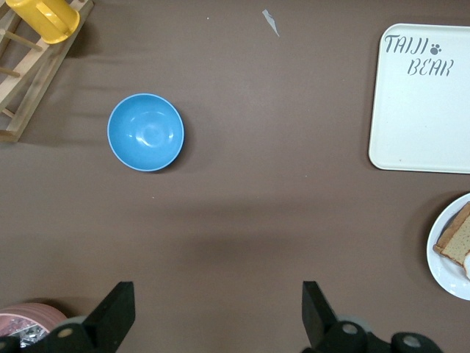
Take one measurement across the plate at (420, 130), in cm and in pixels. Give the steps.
True size ≈ 26.7 cm
Edge pixels: (418, 170), (425, 24)
Apparent size = √((425 - 418)² + (170 - 24)²) = 146 px
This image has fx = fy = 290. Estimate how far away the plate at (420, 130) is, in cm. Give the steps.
Depth = focal length × true size / apparent size = 290 × 26.7 / 146 = 53.0 cm
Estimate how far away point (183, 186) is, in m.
0.550
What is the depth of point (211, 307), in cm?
57.8
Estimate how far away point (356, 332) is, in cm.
10.1
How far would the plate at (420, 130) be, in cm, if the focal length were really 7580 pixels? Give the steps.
Depth = focal length × true size / apparent size = 7580 × 26.7 / 146 = 1386.2 cm
